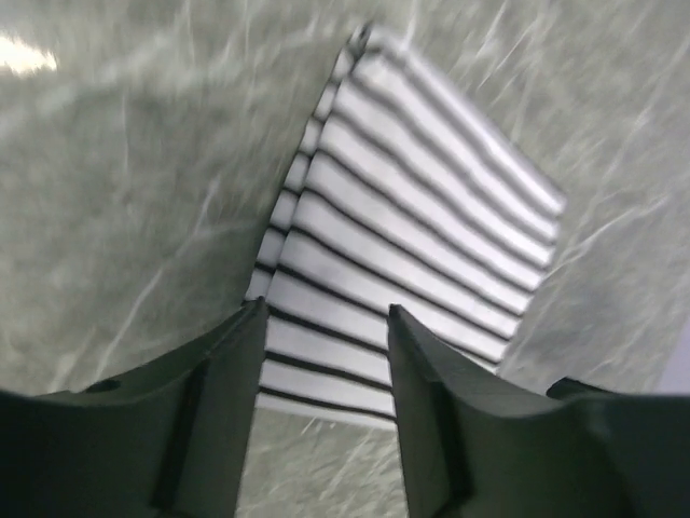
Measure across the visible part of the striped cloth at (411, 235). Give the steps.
Physical size ≈ 19.3 cm
Edges: (337, 420), (466, 101)
Size in the image = √((466 − 337)² + (420 − 101)²) = 344 px
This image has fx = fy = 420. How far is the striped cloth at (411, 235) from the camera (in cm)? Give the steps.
Distance from the camera = focal length × physical size / size in the image = 420 × 19.3 / 344 = 23.6 cm
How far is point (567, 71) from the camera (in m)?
0.295
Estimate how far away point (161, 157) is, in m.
0.172
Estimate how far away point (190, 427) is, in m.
0.076
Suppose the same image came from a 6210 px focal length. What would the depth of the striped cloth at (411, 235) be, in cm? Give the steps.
Distance from the camera = focal length × physical size / size in the image = 6210 × 19.3 / 344 = 348.4 cm
